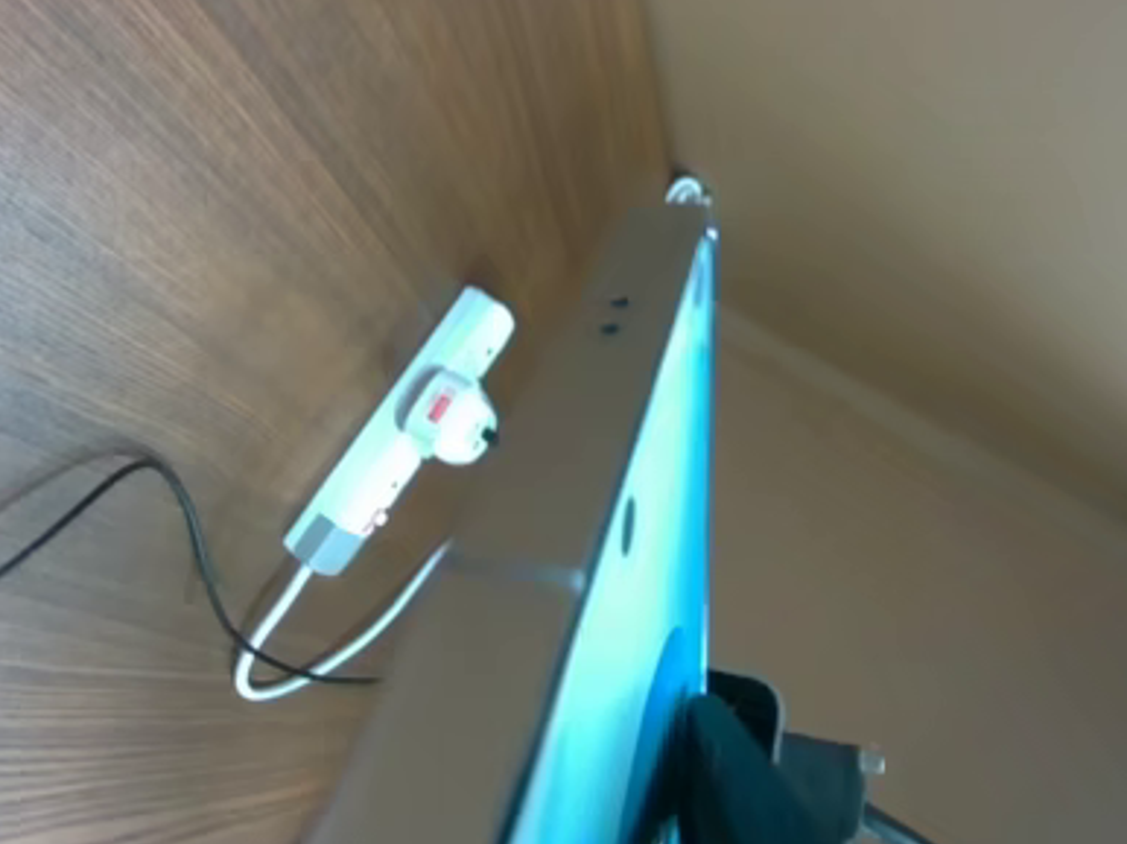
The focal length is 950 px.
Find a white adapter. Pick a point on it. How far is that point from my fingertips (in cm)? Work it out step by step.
Where the fingertips would meet: pixel (573, 743), depth ≈ 9.5 cm
White adapter: pixel (436, 416), depth ≈ 56.8 cm
Forward = object depth − fingertip depth = 56.8 − 9.5 = 47.3 cm
Right of the fingertips ≈ -8.7 cm
Down from the fingertips ≈ -2.9 cm
Straight-line distance = √(forward² + right² + down²) = √(47.3² + (-8.7)² + (-2.9)²) = 48.2 cm
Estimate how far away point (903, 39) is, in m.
0.509
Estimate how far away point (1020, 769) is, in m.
0.851
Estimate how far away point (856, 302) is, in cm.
82.0
